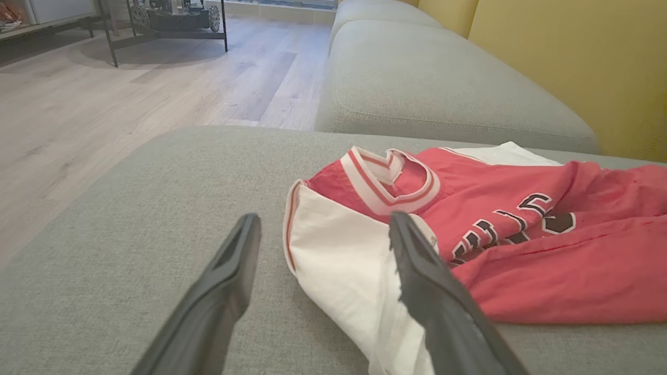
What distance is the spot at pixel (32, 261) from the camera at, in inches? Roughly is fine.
roughly 10 in
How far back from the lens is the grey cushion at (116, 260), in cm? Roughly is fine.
roughly 24 cm
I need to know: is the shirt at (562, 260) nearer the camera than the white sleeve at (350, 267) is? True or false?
false
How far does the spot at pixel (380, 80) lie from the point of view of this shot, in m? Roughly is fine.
roughly 0.73 m
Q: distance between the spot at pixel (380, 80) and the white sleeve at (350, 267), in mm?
roughly 609 mm
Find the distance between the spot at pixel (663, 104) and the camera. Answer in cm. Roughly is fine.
roughly 54 cm
